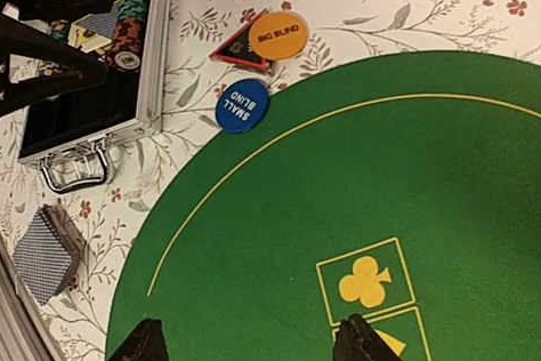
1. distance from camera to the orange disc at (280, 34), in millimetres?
313 mm or so.
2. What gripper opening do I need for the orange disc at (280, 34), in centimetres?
Somewhere near 4.9 cm.
